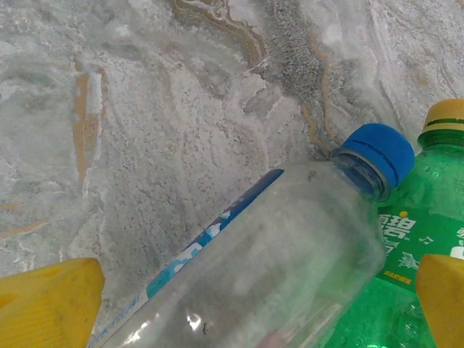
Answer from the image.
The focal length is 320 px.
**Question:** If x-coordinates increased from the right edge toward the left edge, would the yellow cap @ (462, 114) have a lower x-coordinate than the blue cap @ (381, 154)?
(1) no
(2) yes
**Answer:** (2) yes

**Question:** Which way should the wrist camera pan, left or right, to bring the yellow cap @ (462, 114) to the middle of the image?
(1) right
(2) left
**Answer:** (1) right

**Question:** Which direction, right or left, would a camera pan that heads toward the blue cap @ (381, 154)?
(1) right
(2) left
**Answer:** (1) right

